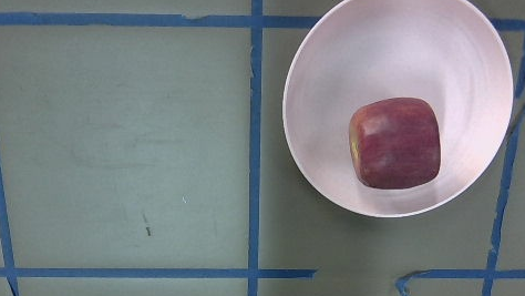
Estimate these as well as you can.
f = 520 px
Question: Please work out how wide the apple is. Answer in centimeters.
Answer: 7.0

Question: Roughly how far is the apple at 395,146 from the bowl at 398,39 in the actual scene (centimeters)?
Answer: 10.8

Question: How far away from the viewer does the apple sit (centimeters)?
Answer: 39.7

